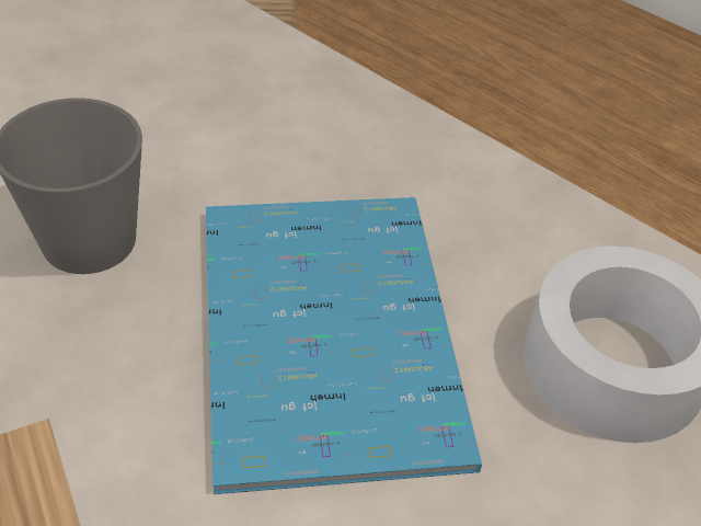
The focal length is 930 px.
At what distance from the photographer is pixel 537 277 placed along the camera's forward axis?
619mm

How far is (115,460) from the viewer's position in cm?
50.8

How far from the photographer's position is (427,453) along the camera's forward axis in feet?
1.678

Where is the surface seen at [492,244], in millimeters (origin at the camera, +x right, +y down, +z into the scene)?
(97, -12, 638)

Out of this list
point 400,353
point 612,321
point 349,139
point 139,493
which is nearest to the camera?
point 139,493

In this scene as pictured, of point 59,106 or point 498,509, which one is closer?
point 498,509

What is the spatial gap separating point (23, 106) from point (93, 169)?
0.137 meters

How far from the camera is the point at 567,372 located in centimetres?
51.9

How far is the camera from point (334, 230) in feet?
2.053

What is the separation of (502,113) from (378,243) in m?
1.683

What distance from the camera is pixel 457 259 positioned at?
0.627 metres

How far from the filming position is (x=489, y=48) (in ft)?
7.921

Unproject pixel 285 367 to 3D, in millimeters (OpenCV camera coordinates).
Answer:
(-38, 61, 546)

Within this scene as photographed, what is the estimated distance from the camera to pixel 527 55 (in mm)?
2403

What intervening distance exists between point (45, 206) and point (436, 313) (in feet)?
0.799

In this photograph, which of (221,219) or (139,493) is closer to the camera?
(139,493)

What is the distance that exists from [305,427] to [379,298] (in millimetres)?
107
